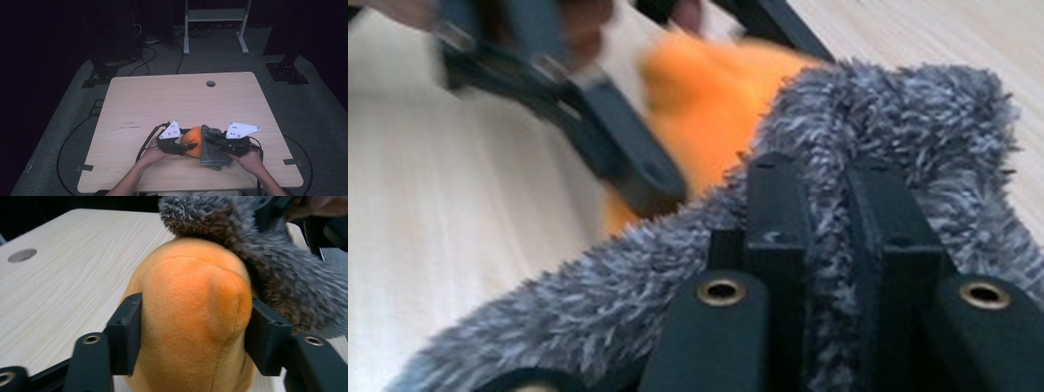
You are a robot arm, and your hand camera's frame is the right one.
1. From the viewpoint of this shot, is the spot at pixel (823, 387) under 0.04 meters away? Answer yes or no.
No
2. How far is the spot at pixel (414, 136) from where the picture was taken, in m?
Maybe 0.299 meters.
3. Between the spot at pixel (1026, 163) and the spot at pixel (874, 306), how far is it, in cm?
About 26.9 centimeters apart.
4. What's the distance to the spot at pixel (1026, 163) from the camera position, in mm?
About 292 millimeters from the camera.
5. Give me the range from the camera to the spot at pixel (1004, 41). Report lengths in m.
0.372 meters.
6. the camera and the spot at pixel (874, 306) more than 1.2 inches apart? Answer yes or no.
Yes
